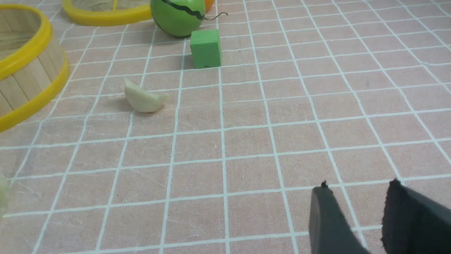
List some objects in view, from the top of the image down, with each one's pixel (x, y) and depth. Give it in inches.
green cube: [205, 45], 15.4 in
yellow wooden basket: [34, 67], 14.1 in
pale yellow object: [142, 101], 13.6 in
pale yellow object: [4, 188], 10.9 in

